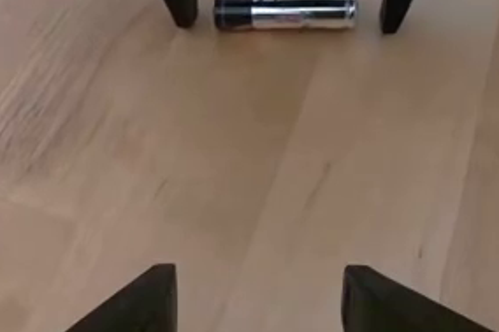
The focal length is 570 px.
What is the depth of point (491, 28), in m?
0.163
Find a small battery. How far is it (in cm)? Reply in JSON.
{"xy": [310, 11], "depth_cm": 17.0}
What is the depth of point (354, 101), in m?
0.159
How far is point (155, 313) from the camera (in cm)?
8.0
